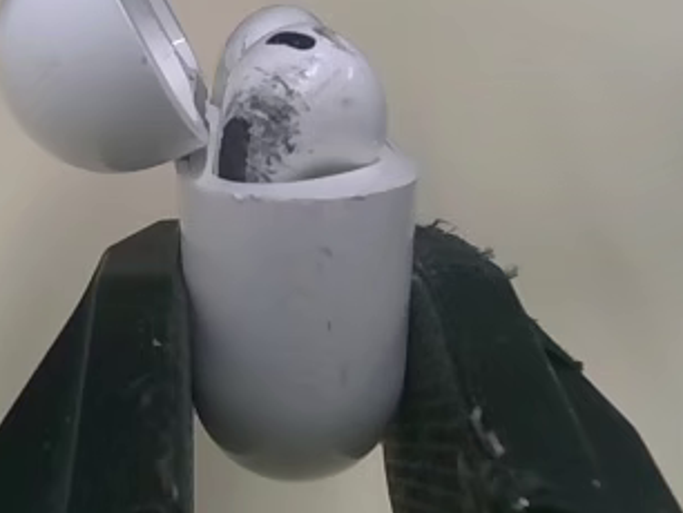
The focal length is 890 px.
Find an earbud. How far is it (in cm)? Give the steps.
Location: (304, 101)
Endpoints: (222, 97), (382, 97)
Apparent size = 382 - 222 = 160 px
Real size ~ 1.4 cm
Distance = focal length * real size / apparent size = 890 * 1.4 / 160 = 7.8 cm
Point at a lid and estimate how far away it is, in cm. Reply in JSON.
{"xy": [97, 68], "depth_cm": 7.2}
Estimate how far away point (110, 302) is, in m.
0.072
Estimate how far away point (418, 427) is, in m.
0.073
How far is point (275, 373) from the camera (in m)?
0.072
